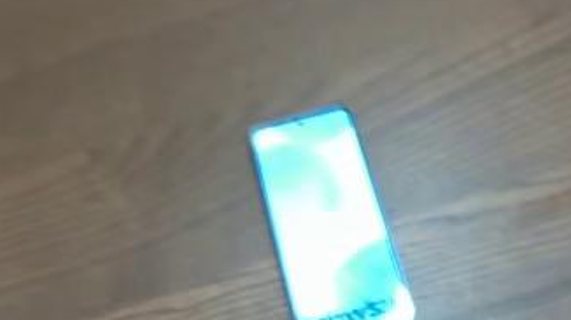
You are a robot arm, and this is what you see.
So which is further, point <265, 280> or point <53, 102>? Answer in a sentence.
Comparing point <53, 102> and point <265, 280>, the more distant object is point <53, 102>.

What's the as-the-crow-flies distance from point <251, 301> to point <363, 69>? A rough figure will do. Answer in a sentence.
The distance of point <251, 301> from point <363, 69> is about 19 cm.

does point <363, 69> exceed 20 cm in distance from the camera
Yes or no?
yes

